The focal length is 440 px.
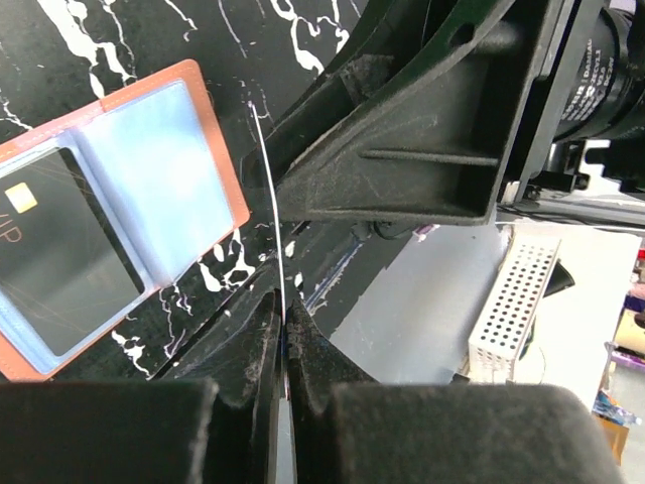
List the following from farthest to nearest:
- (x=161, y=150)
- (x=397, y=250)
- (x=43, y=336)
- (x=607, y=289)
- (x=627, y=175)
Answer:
1. (x=607, y=289)
2. (x=397, y=250)
3. (x=627, y=175)
4. (x=161, y=150)
5. (x=43, y=336)

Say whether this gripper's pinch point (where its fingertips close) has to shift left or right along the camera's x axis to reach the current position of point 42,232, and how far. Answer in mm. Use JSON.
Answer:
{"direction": "left", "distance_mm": 108}

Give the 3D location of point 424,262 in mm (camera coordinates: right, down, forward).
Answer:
(128, 26, 564)

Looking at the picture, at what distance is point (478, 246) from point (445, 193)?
0.598 metres

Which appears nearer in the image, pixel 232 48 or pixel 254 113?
pixel 232 48

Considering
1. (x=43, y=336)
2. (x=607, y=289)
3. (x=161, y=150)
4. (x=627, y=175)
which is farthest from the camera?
(x=607, y=289)

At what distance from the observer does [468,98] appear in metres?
0.157

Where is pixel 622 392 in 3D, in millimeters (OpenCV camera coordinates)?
(1713, 865, 2598)

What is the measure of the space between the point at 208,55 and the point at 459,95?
15.3cm

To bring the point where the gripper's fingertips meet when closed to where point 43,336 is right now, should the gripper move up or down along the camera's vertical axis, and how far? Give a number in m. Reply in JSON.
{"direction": "down", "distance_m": 0.024}

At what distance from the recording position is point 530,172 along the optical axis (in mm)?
171

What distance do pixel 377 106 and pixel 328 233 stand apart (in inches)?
9.42

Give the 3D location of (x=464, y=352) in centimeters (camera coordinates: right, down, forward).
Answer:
(25.4, 19.9, 80.4)

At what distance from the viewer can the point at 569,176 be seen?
1.248ft

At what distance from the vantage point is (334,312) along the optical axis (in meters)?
0.409

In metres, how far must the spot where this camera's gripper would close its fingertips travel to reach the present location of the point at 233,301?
0.164

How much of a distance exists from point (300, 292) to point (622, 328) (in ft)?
9.523

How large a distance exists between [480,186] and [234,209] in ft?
0.519

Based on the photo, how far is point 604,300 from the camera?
2524mm

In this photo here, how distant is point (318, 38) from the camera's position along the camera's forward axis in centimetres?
31.5

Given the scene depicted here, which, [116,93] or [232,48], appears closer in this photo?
[116,93]

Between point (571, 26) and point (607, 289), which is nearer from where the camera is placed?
point (571, 26)

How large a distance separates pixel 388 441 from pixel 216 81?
0.834 ft

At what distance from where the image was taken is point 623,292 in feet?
8.441

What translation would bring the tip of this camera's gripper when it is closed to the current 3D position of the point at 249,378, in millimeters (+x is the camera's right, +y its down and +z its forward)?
(1, 4, -75)

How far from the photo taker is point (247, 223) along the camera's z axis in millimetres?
296

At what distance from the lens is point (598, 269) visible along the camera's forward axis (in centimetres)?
263.6
